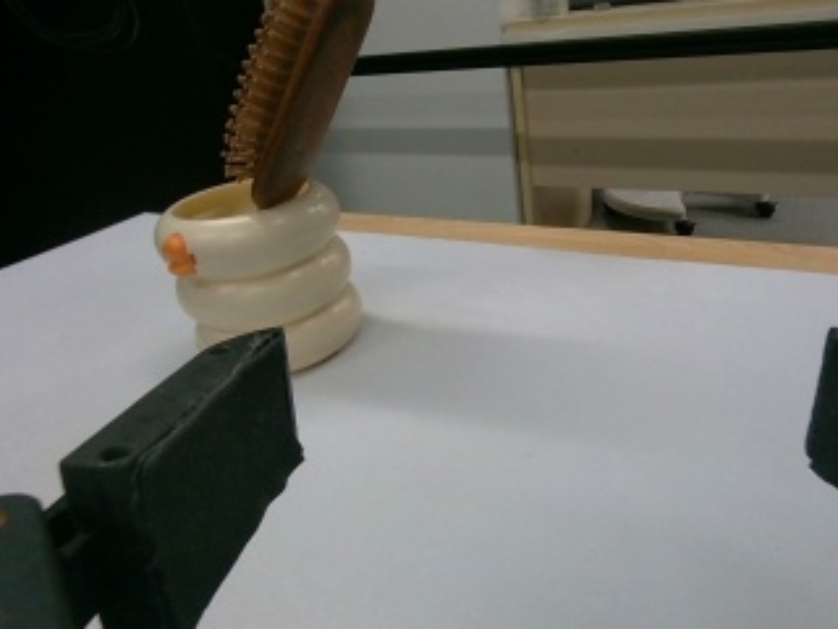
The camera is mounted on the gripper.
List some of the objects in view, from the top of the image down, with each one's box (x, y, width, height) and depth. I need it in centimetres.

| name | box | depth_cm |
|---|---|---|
| brown wooden hairbrush | [225, 0, 149, 210] | 25.9 |
| office chair | [594, 189, 184, 47] | 190.3 |

